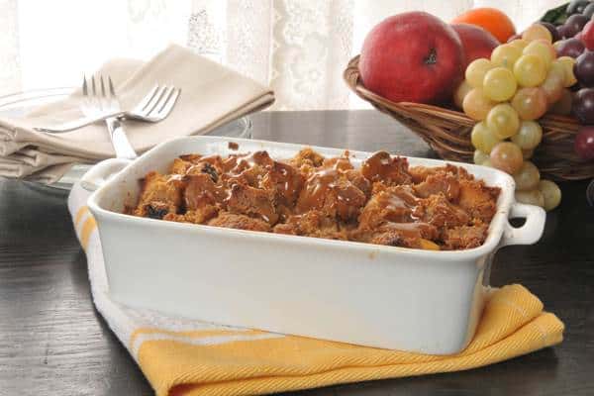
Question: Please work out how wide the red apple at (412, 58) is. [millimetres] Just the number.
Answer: 79

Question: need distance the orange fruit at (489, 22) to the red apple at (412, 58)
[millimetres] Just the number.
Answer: 120

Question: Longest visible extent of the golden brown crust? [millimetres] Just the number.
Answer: 214

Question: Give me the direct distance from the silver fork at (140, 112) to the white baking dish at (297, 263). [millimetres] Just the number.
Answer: 315

